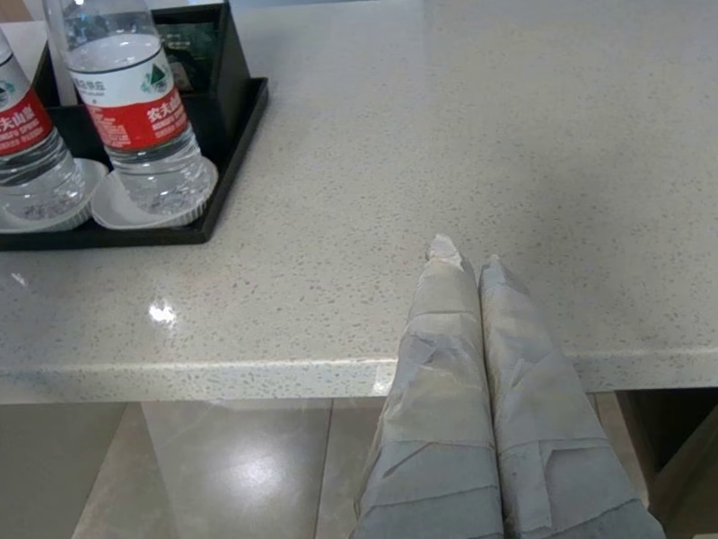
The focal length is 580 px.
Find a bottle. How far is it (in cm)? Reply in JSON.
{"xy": [102, 30], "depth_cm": 36.5}
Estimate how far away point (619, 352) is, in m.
0.361
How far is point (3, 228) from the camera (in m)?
0.447
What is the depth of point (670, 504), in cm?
59.6
